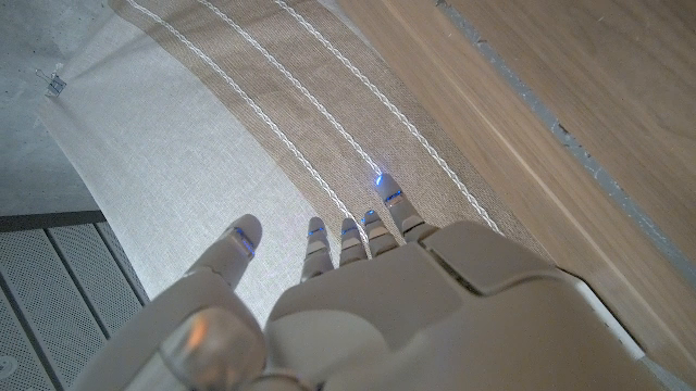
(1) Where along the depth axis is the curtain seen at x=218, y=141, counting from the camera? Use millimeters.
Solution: 611 millimeters
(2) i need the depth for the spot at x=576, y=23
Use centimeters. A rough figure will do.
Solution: 16 centimeters
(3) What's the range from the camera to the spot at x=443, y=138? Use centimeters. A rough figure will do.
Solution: 50 centimeters
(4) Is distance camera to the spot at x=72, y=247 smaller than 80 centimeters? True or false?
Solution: false
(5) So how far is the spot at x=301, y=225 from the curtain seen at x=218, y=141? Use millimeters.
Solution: 295 millimeters
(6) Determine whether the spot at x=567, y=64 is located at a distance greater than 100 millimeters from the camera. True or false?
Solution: true
